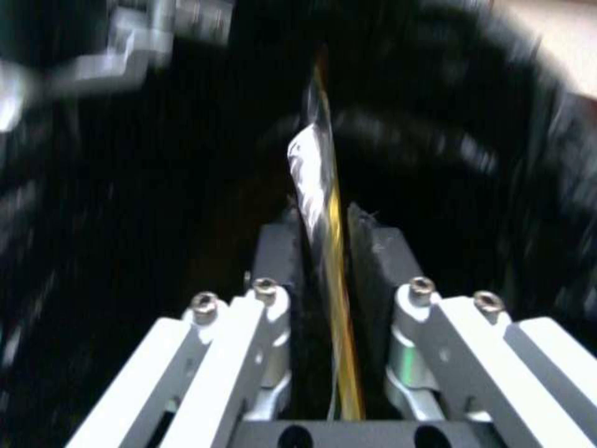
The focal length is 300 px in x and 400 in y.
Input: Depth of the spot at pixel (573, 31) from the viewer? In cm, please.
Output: ~75.8 cm
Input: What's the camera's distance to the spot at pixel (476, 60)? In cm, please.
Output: ~14.5 cm
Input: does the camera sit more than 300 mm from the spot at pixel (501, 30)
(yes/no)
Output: No
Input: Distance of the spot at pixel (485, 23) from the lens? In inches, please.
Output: ~5.4 in
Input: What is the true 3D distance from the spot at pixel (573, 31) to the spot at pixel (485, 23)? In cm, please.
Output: ~90.9 cm
